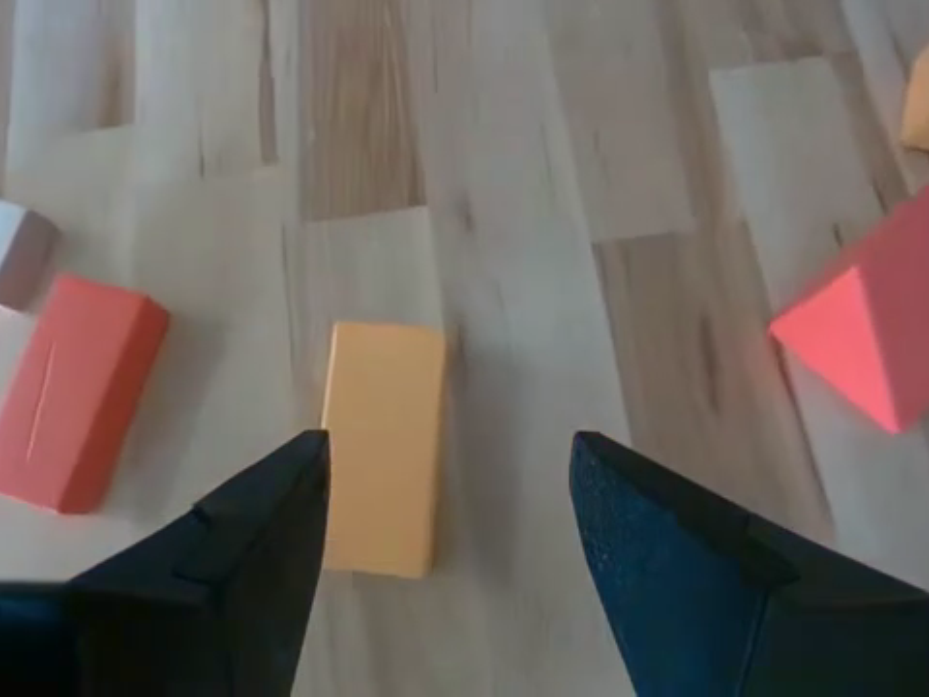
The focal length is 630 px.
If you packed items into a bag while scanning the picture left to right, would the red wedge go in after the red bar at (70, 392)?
Yes.
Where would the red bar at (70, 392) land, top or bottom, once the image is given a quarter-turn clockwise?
Top.
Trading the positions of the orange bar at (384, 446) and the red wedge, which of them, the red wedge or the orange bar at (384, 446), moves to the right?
The orange bar.
